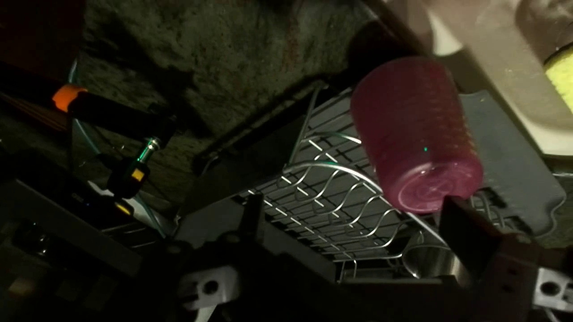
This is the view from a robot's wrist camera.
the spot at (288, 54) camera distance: 33.0 centimetres
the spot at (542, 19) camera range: 28.3 centimetres
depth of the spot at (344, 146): 36.2 centimetres
